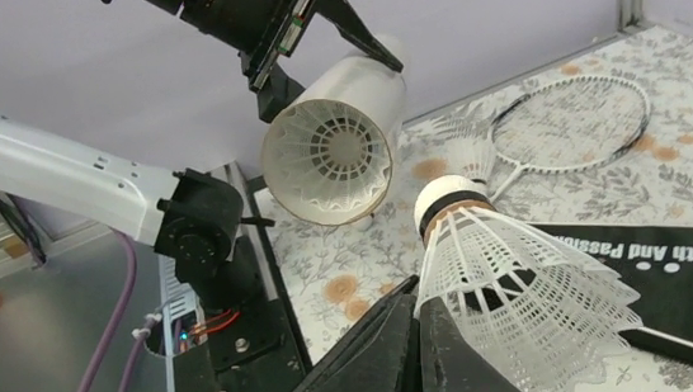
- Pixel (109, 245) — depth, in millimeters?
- Roughly 802 mm from the viewpoint.
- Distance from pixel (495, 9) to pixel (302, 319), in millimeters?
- 594 mm
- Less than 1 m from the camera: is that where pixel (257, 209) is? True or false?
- true
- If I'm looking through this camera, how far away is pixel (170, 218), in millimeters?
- 529 mm.
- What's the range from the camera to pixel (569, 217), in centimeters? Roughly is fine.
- About 57 cm from the camera.
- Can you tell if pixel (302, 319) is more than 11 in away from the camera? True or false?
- true
